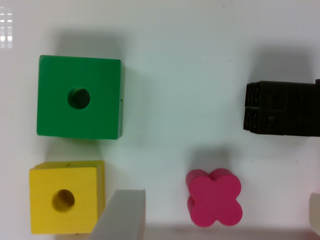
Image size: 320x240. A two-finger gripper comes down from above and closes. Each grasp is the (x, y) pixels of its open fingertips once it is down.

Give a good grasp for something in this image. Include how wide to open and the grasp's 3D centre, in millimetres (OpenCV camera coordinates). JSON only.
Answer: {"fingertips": [[173, 195], [249, 193]], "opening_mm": 63, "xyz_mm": [42, 62, 255]}

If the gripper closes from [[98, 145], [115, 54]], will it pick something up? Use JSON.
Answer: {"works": true}

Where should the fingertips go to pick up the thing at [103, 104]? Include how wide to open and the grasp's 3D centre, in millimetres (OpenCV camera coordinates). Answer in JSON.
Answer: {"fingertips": [[34, 96], [137, 100]], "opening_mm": 82, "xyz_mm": [-60, -17, 250]}

